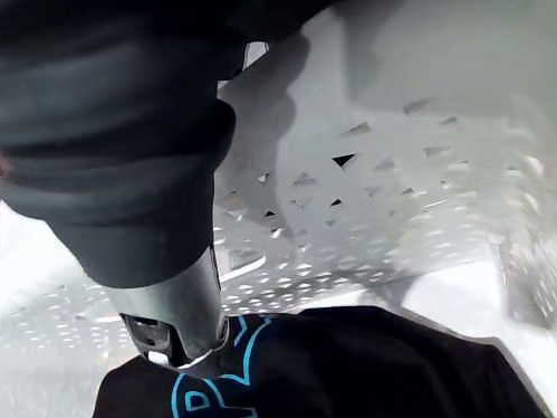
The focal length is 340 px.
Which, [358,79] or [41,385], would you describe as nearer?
[358,79]

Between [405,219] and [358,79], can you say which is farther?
[405,219]

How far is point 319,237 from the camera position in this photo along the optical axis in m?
0.143

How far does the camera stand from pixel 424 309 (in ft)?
0.737

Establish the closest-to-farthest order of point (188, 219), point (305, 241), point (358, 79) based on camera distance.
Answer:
1. point (188, 219)
2. point (358, 79)
3. point (305, 241)

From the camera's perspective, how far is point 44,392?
0.181 meters

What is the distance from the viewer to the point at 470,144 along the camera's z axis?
0.364 ft

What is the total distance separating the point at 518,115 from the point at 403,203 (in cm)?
4.3

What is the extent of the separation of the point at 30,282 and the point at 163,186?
0.393 ft

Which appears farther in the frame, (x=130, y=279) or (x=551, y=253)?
(x=551, y=253)

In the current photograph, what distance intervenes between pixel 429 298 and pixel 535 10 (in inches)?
7.22

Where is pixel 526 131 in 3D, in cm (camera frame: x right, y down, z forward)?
(7.2, -2.3, 10.8)

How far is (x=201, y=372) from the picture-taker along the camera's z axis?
3.85 inches

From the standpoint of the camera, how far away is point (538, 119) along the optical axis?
0.102 m

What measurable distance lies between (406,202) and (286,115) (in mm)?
66

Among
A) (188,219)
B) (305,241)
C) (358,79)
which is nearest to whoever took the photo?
(188,219)

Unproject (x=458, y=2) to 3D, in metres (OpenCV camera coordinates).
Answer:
(0.038, -0.044, 0.077)

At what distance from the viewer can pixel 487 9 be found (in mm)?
78

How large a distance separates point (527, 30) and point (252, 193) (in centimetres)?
7.6

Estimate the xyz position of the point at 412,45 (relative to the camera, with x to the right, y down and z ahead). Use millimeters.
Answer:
(30, -38, 82)

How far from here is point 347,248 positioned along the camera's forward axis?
16.3 cm

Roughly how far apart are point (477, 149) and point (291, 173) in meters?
0.060

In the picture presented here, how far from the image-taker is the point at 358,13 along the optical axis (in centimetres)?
7.5
